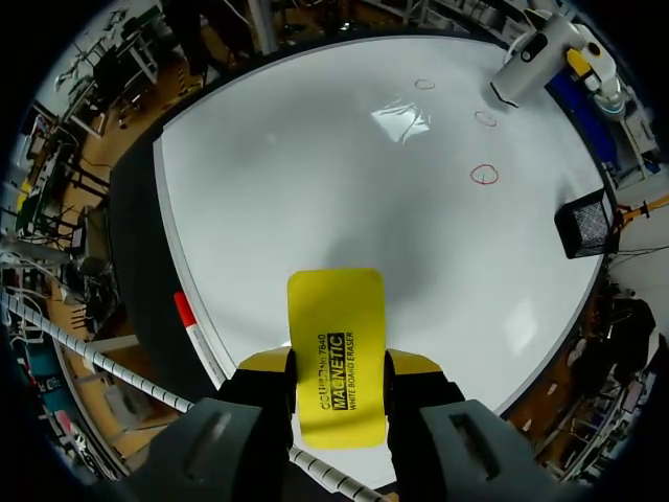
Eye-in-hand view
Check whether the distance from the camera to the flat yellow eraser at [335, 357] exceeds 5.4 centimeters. Yes
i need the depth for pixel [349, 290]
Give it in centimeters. 10 centimeters
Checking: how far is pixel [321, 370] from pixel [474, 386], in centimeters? 20 centimeters
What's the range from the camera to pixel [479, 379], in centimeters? 18 centimeters
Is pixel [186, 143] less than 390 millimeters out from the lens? Yes
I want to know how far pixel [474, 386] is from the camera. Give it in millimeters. 176 millimeters
